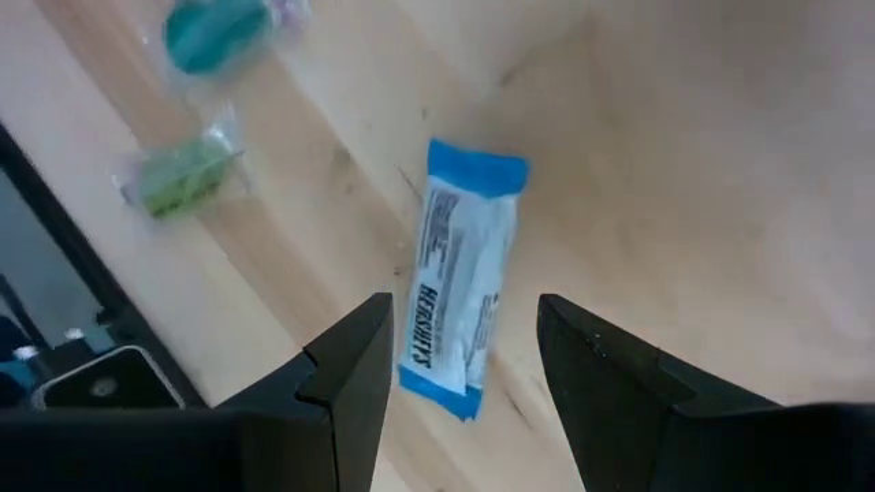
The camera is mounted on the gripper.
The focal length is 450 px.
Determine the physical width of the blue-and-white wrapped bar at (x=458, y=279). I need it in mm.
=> About 29 millimetres, judging by the image.
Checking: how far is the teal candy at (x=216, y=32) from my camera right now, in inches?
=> Looks like 6.3 inches.
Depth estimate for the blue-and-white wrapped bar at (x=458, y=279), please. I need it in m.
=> The camera is 0.142 metres from the blue-and-white wrapped bar at (x=458, y=279).
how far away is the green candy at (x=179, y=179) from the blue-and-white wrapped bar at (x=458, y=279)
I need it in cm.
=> Estimated: 12.6 centimetres.
